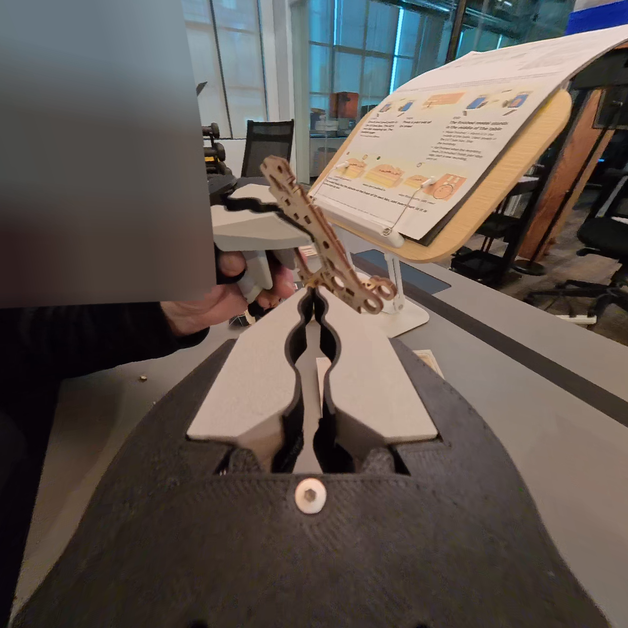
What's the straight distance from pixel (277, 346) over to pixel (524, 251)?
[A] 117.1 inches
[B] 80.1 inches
[A]
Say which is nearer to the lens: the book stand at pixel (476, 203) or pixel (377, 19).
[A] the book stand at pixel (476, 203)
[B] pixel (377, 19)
[A]
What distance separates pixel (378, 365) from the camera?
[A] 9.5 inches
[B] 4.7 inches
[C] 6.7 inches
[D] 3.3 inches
[D]
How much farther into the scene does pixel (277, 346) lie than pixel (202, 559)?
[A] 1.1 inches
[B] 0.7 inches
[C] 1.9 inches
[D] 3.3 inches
[C]
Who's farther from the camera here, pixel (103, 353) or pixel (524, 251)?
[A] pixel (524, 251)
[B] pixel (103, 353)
[A]
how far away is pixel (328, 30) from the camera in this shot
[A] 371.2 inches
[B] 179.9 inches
[B]
